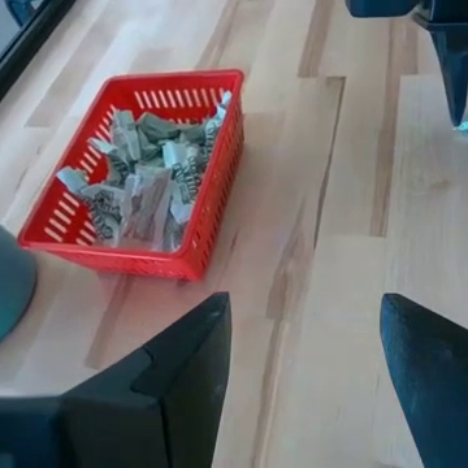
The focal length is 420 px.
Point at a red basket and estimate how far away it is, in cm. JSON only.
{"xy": [180, 96], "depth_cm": 31.7}
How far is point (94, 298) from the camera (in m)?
0.286
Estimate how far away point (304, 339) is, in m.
0.242
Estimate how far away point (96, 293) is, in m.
0.288
